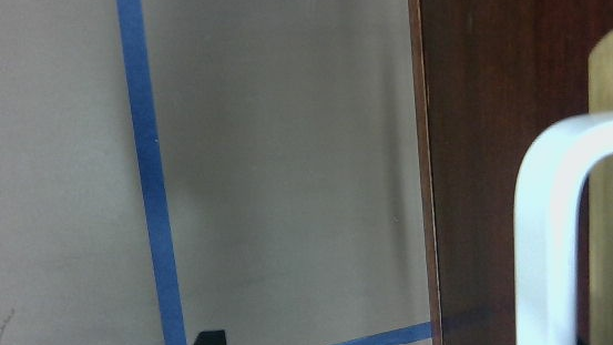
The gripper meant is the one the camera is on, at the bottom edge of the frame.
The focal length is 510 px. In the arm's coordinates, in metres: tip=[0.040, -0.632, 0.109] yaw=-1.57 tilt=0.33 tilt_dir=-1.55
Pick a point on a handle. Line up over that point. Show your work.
Handle: pixel (548, 264)
Spot straight below the gripper: (294, 246)
Gap right in the picture ≈ 0.029 m
Gap up in the picture ≈ 0.032 m, ignoring height (the point only appears below the landing spot because of the viewpoint)
Picture right, in the arm's axes = (cos(yaw), sin(yaw)) = (cos(-1.57), sin(-1.57)) = (0.001, -1.000)
Picture up, in the arm's axes = (-sin(yaw), cos(yaw)) = (1.000, 0.001)
Move = gap right · picture right + gap up · picture up = 0.029 · (0.001, -1.000) + 0.032 · (1.000, 0.001) = (0.032, -0.029) m
Target = tip + move = (0.040, -0.632) + (0.032, -0.029) = (0.072, -0.661) m
Distance to move = √(0.032² + (-0.029)²) = 0.043 m
Lined up before moving (within 0.02 m)? 0.043 ≥ 0.02, so no
